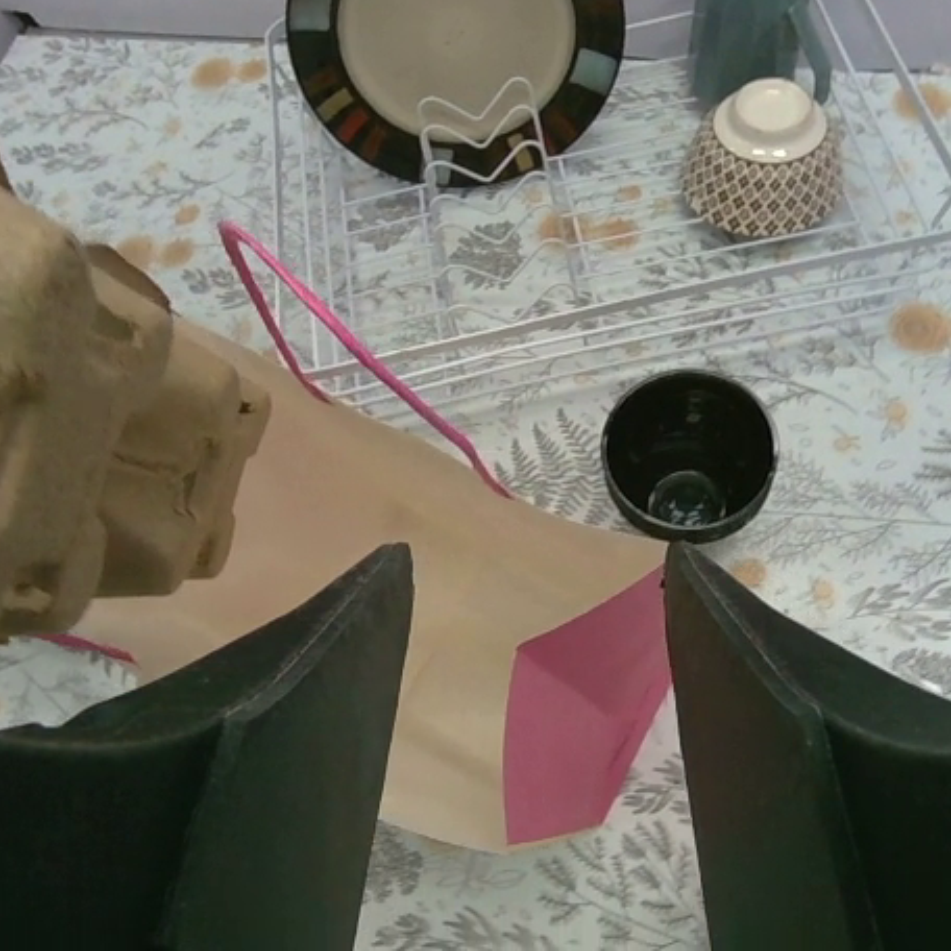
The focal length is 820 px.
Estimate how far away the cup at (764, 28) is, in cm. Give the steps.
Actual size ≈ 8.6 cm
Edges: (693, 28), (814, 28)
Apparent size = 814 − 693 = 121 px
Distance from the camera = focal length × actual size ÷ apparent size = 820 × 8.6 ÷ 121 = 58.3 cm
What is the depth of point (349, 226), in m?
0.65
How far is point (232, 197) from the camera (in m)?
0.68
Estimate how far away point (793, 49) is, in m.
0.58
